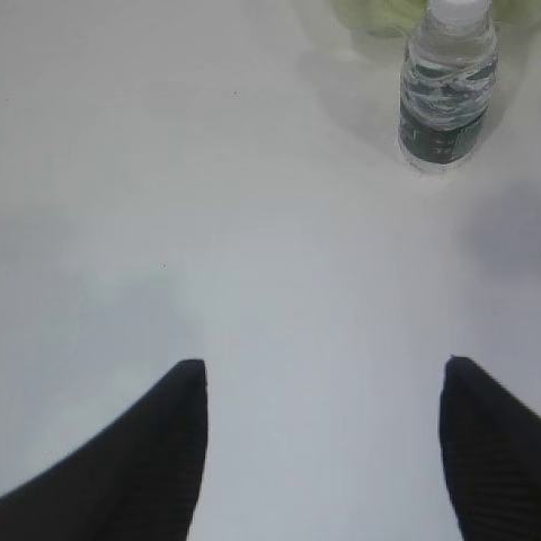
Q: how much sideways and how much vertical for the gripper to target the bottle at (451, 51)
No need to be exact. Reply in plain English.
A: About 7 centimeters to the right and 7 centimeters up.
